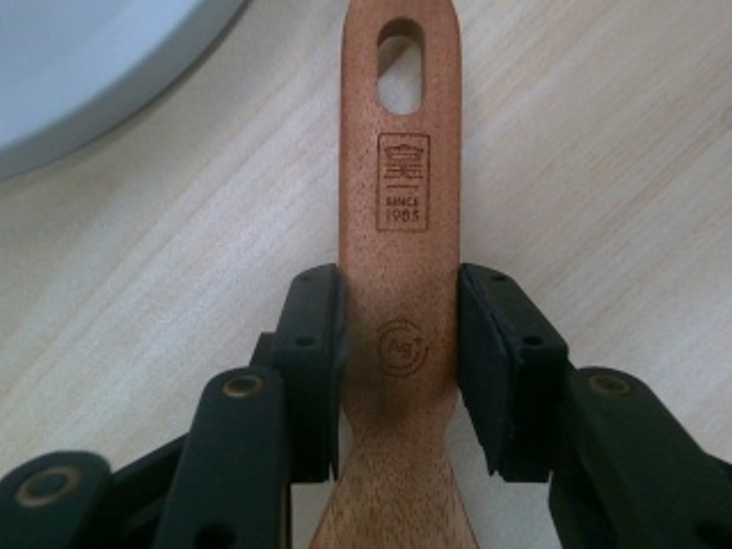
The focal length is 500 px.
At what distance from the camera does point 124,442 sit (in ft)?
0.37

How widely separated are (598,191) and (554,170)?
0.01m

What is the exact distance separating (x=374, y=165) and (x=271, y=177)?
1.35 inches

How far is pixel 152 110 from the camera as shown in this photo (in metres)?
0.11

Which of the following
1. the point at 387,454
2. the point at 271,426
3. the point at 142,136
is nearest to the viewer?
the point at 271,426

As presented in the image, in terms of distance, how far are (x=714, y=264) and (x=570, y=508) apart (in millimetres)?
82

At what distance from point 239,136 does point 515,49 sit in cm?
6.9

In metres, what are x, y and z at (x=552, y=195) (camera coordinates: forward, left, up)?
(0.118, -0.044, 0.019)

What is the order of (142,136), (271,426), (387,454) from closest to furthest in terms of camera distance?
(271,426)
(387,454)
(142,136)

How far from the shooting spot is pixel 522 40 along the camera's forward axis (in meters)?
0.12

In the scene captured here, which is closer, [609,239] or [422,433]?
[422,433]

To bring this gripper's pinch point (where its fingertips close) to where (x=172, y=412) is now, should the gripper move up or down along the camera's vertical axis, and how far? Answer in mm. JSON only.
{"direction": "down", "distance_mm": 25}

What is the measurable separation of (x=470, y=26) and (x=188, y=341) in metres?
0.10

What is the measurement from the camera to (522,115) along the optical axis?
118mm

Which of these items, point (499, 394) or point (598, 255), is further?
point (598, 255)

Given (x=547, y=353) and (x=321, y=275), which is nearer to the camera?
(x=547, y=353)

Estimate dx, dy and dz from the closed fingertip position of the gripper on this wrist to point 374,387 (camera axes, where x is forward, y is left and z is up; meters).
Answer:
(-0.024, 0.005, -0.013)

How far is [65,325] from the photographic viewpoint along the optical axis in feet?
0.37

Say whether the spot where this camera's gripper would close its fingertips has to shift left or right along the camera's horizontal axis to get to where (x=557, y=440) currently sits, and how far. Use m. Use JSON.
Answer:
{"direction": "right", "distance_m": 0.021}

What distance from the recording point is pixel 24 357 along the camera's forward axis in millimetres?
112

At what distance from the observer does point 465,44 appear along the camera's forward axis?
0.387 ft

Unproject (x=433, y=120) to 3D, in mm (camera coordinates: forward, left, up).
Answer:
(91, -12, 28)

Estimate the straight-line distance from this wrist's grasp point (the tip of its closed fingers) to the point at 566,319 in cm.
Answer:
4.1

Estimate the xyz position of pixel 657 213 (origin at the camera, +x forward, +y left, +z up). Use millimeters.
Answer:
(119, -69, 14)

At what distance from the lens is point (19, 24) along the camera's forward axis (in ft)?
0.34

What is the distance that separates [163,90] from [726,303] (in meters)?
0.14

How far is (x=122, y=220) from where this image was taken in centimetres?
11.3
